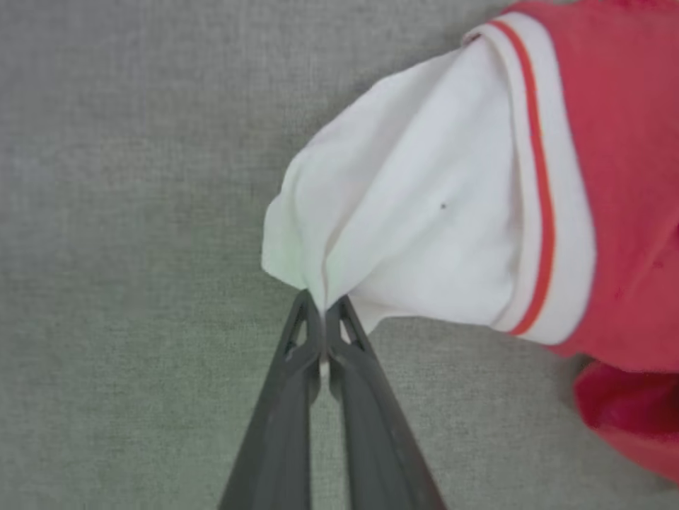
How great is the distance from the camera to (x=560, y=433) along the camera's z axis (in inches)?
6.41

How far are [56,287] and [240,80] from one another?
109mm

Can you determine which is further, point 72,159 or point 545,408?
point 545,408

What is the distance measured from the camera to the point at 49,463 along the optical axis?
133 millimetres

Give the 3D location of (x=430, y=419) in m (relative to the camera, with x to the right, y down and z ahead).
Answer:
(0.039, 0.071, 0.153)

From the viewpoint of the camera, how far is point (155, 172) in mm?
131

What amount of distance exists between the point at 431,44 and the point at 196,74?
0.096 metres

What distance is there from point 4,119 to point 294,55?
11.3 centimetres

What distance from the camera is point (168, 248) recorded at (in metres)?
0.135

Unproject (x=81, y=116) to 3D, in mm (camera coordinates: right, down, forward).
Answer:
(-98, -53, 124)

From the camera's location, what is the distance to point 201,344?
0.138 metres

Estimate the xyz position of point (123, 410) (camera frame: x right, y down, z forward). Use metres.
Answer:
(-0.088, 0.063, 0.136)

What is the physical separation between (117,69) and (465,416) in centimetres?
20.1

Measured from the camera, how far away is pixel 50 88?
0.398 ft

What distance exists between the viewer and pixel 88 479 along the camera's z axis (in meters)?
0.136

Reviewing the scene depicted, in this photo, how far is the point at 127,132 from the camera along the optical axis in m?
0.128

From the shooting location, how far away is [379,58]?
140 mm

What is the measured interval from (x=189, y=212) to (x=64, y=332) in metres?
0.069

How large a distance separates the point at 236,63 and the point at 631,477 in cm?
26.6
